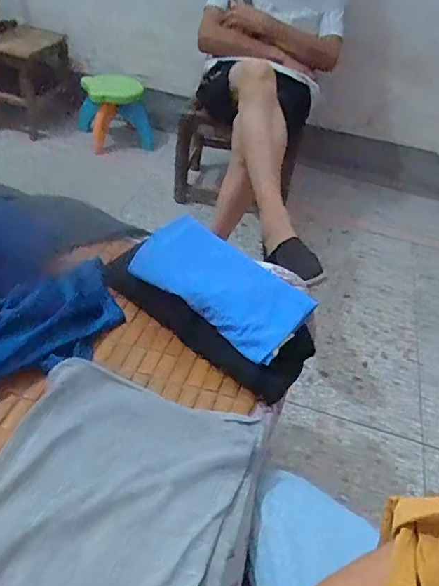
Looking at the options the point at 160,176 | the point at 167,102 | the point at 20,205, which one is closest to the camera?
the point at 20,205

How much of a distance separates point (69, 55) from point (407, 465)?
199.1 centimetres

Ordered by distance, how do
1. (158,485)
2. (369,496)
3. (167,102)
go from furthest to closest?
(167,102) > (369,496) > (158,485)

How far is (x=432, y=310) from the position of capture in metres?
1.512

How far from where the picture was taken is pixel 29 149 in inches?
77.65

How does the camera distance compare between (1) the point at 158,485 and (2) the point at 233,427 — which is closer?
(1) the point at 158,485

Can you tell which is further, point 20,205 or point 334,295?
point 334,295

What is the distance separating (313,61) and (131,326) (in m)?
1.250

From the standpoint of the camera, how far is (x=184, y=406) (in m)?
0.580

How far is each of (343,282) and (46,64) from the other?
4.970 ft

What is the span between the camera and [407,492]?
106.8 cm

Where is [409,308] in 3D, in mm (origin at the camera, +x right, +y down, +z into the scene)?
(569, 46, 1490)

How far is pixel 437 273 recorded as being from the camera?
5.494 feet

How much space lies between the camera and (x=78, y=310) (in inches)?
26.66

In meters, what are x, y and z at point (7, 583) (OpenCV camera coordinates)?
(-0.179, 0.245, 0.426)

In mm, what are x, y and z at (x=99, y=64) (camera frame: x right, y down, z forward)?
(-496, -940, 2055)

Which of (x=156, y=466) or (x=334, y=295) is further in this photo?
(x=334, y=295)

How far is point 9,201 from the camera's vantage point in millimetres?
770

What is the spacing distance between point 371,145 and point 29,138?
1.411m

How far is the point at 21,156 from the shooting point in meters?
2.018

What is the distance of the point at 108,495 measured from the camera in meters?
0.489

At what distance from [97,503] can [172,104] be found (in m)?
1.800

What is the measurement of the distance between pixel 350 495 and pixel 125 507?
692mm
